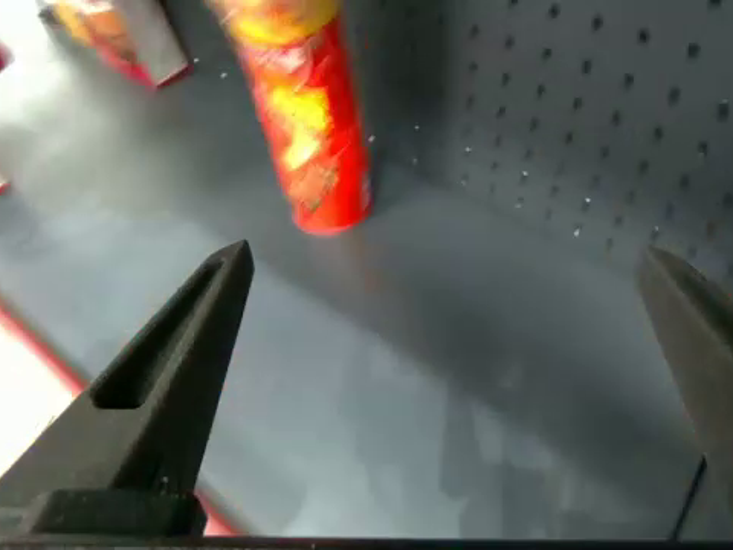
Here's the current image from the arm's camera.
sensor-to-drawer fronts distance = not visible
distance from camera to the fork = fork not found
